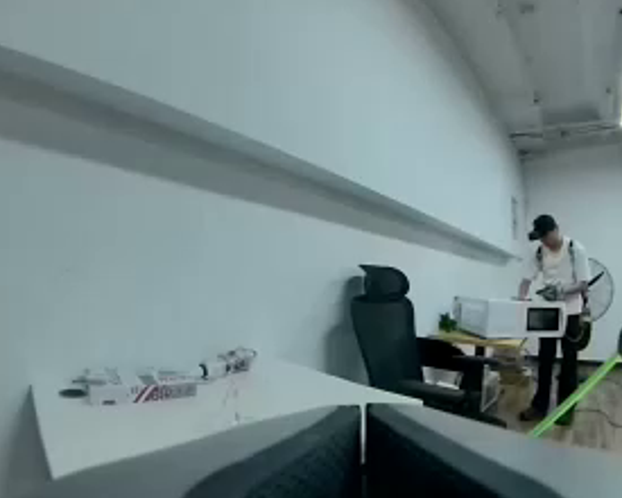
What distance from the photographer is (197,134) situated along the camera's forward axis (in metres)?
1.061

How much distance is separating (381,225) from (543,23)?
2.543 m

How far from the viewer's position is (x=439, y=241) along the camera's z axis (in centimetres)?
250.5

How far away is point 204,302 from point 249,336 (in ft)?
0.745

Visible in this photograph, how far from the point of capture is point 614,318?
3.501m

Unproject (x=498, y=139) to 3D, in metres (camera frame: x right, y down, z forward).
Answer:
(2.171, -1.283, 3.480)

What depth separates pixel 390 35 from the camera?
1720 mm

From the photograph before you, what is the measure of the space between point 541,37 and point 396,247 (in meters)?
2.609

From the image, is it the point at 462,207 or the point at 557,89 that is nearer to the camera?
the point at 462,207

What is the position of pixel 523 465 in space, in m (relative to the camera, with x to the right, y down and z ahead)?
(0.045, 0.049, 0.059)

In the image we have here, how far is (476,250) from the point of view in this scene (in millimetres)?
3128

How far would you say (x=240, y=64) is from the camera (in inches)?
40.29

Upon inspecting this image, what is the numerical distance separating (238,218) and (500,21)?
2.498m

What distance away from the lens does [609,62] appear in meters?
2.459

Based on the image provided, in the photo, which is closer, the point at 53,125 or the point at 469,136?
the point at 53,125

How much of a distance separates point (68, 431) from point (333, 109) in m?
1.349

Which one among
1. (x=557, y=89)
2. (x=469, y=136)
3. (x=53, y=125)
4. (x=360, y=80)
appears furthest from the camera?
(x=557, y=89)

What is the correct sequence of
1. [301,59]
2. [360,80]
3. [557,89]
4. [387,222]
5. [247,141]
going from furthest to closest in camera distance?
[557,89] → [387,222] → [360,80] → [301,59] → [247,141]

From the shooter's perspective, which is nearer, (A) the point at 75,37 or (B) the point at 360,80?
(A) the point at 75,37

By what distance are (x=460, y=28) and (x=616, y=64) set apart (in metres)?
1.955

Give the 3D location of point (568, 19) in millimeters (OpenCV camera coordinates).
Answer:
(2234, -2048, 2126)

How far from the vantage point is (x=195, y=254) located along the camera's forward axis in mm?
1101

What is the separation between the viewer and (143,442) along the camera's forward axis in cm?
58.6
